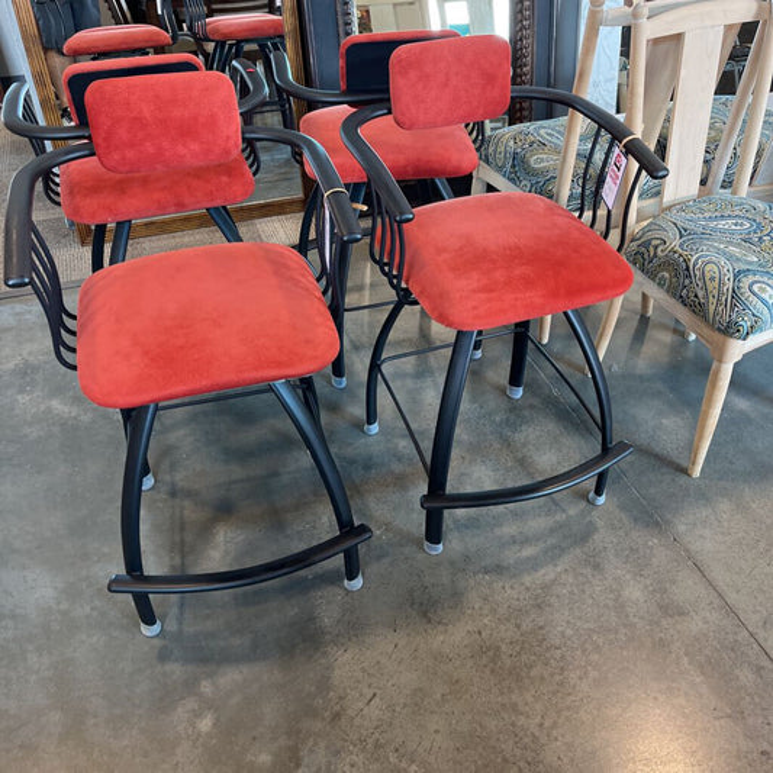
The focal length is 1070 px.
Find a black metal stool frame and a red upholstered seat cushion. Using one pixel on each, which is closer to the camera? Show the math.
Black metal stool frame: pixel (467, 340), depth ≈ 196.7 cm
Red upholstered seat cushion: pixel (200, 324), depth ≈ 178.7 cm
Compare the depths: 178.7 < 196.7
Closer: red upholstered seat cushion
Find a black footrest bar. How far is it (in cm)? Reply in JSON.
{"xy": [241, 573], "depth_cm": 198.5}
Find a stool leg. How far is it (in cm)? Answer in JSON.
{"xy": [132, 509], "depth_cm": 191.0}
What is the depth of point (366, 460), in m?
2.42
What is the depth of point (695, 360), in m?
2.70
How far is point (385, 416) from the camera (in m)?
2.55
